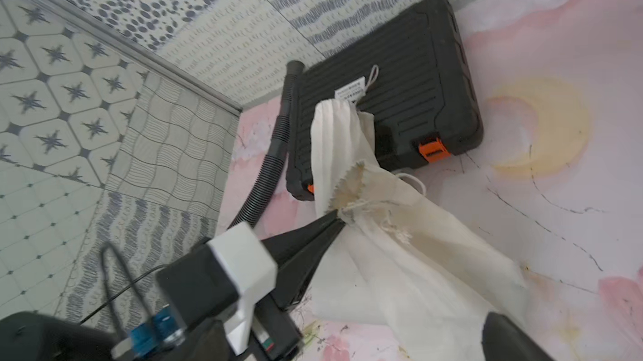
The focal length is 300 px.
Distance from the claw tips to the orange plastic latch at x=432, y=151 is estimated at 0.39 m.
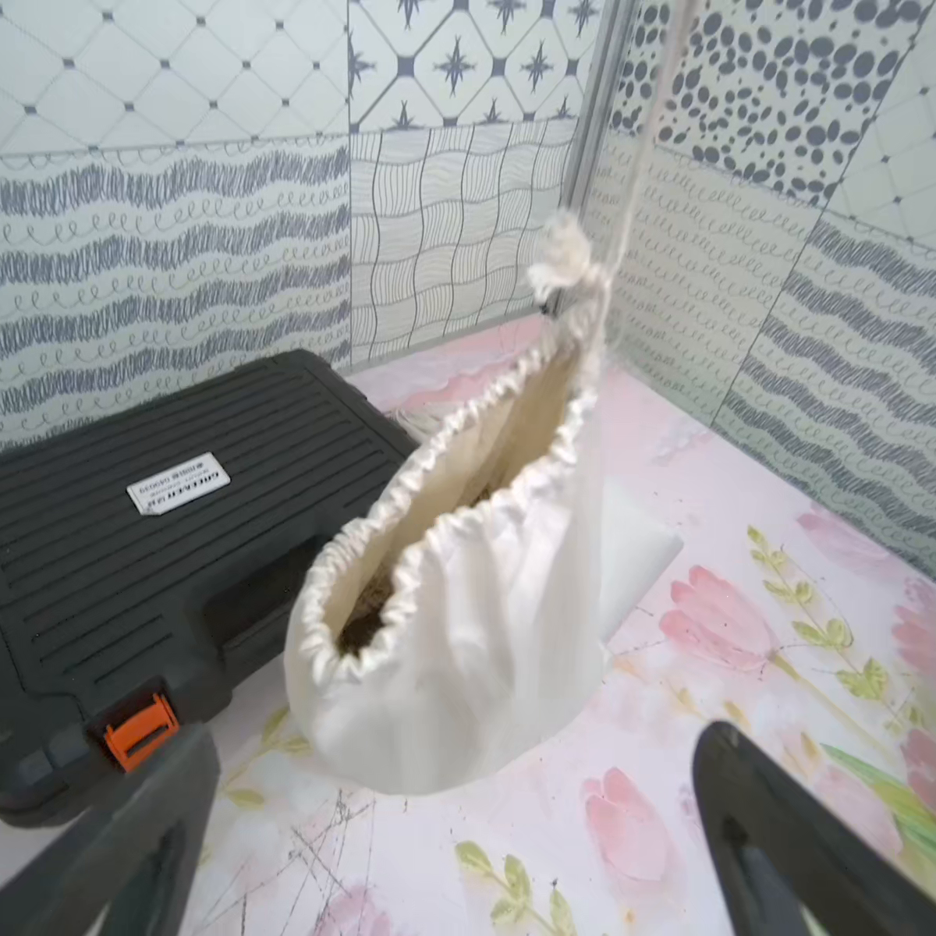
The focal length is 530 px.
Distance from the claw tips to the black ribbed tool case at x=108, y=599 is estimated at 0.36 m.
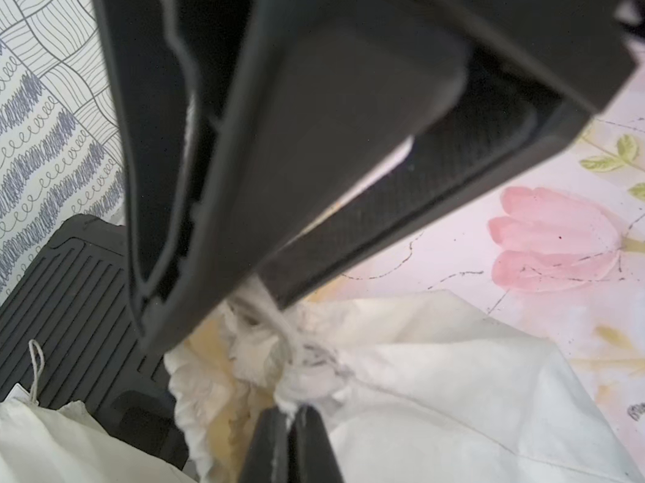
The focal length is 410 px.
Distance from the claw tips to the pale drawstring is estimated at 0.40 m.
